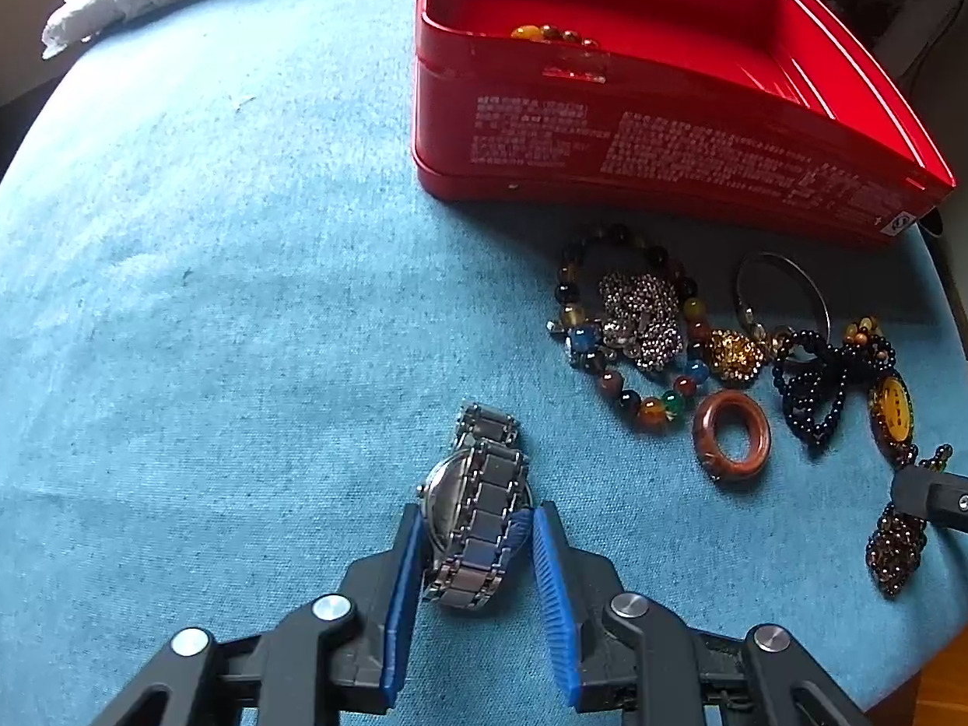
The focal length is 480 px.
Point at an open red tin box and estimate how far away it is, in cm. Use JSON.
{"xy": [635, 121], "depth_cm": 12.2}
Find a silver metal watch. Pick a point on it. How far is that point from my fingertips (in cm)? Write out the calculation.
Where the fingertips would meet: pixel (476, 516), depth ≈ 13.1 cm
Silver metal watch: pixel (475, 510), depth ≈ 11.4 cm
Forward = object depth − fingertip depth = 11.4 − 13.1 = -1.7 cm
Right of the fingertips ≈ 0.0 cm
Down from the fingertips ≈ -0.6 cm
Distance = √(forward² + right² + down²) = √((-1.7)² + 0.0² + (-0.6)²) = 1.8 cm
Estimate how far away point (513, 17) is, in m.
0.205
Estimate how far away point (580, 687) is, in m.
0.064
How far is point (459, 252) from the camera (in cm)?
15.2
